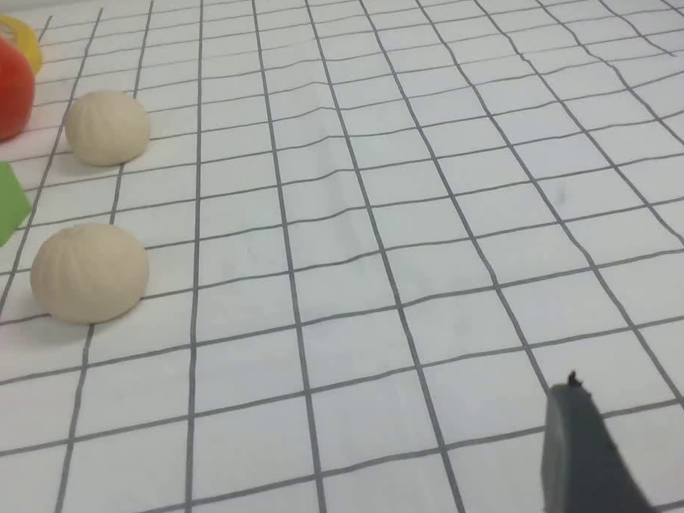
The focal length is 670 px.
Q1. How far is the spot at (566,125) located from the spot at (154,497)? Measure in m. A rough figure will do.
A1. 0.31 m

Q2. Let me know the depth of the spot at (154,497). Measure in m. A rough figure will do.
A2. 0.26 m

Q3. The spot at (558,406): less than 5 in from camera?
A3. Yes

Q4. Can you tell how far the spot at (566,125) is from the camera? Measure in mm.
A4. 412 mm

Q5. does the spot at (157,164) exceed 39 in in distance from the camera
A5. No

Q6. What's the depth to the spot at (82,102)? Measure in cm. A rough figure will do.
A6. 43 cm

